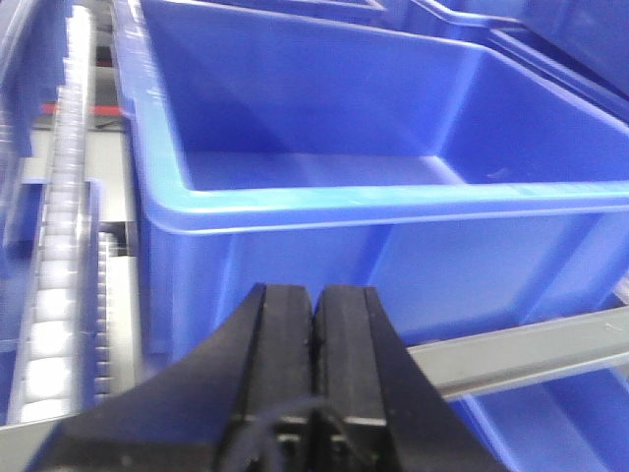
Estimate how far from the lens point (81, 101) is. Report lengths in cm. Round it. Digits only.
62
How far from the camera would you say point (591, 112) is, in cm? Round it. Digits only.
53
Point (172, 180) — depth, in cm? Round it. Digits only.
24
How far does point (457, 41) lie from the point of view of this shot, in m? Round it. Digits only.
0.63
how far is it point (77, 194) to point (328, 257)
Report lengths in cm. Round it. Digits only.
36
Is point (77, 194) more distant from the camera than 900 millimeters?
Nope.
